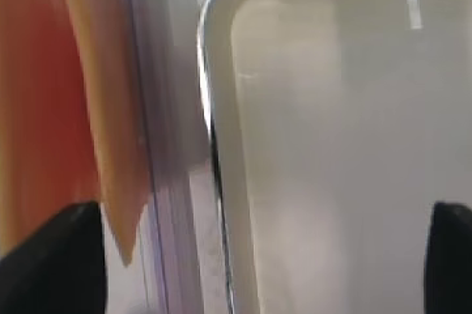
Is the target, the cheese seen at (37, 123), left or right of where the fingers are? Easy: left.
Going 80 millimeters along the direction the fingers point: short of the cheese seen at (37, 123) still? no
